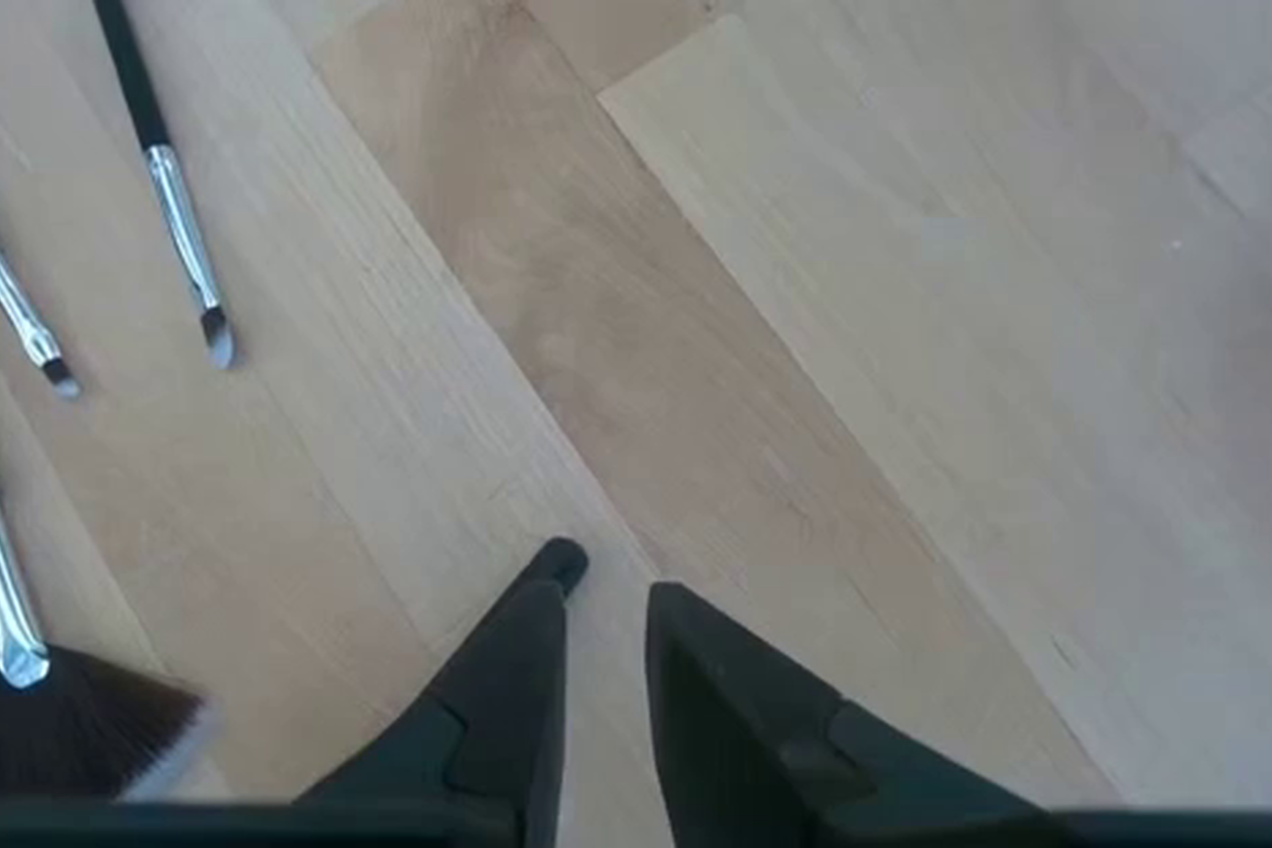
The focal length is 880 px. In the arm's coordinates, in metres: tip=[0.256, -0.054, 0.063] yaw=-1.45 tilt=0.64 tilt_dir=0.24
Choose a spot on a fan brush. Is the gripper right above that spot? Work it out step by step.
Fan brush: pixel (72, 718)
Going straight down, the gripper lands at: (615, 674)
Error right in the image ≈ -0.107 m
Error up in the image ≈ -0.009 m
Image right, in the arm's axes = (cos(yaw), sin(yaw)) = (cos(-1.45), sin(-1.45)) = (0.121, -0.993)
Image up, in the arm's axes = (-sin(yaw), cos(yaw)) = (0.993, 0.121)
Move = error right · image right + error up · image up = -0.107 · (0.121, -0.993) + (-0.009) · (0.993, 0.121) = (-0.022, 0.105) m
Target = tip + move = (0.256, -0.054) + (-0.022, 0.105) = (0.234, 0.051) m
Length of the move = √((-0.022)² + 0.105²) = 0.107 m
Lined up (within 0.02 m)? 0.107 ≥ 0.02, so no
